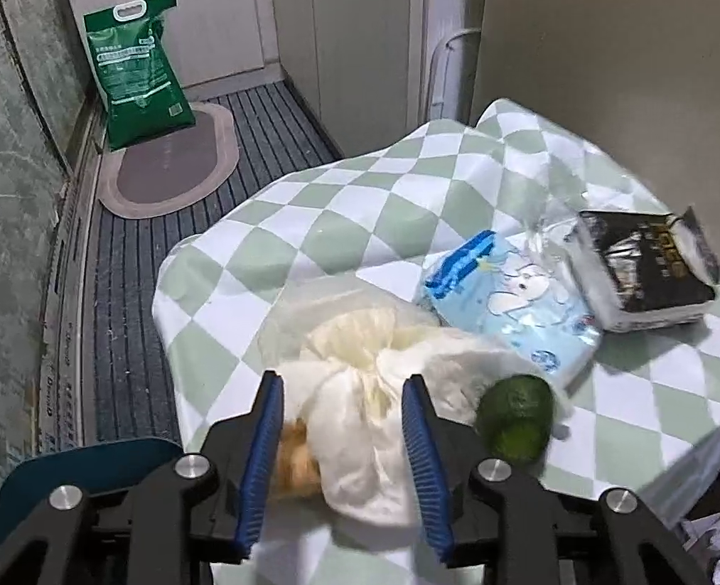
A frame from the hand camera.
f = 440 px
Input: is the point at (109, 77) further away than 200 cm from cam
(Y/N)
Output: N
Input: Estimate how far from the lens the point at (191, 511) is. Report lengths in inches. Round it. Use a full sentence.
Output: In camera coordinates, the point at (191, 511) has a depth of 3 in.
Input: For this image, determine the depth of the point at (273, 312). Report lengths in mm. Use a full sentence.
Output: The point at (273, 312) has a depth from the camera of 180 mm.
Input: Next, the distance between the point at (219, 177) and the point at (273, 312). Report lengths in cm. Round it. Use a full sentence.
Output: Taking depth into account, the point at (219, 177) and the point at (273, 312) are 89 cm apart.
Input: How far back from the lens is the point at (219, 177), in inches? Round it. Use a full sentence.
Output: The point at (219, 177) is at a depth of 38 in.
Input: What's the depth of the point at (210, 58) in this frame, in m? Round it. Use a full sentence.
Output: From the viewpoint of this photo, the point at (210, 58) is 1.14 m away.
